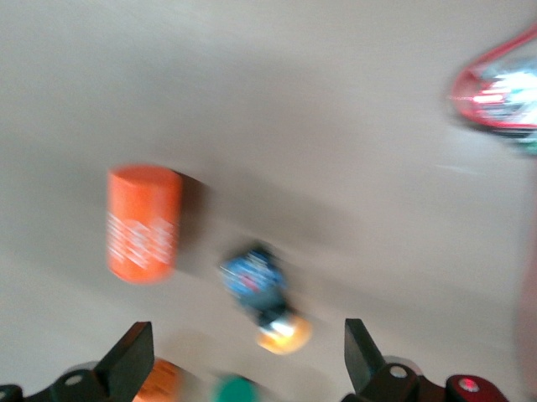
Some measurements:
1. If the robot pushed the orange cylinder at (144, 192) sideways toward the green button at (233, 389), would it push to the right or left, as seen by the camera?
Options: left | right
right
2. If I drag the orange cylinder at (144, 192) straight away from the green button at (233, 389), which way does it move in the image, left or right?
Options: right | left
left
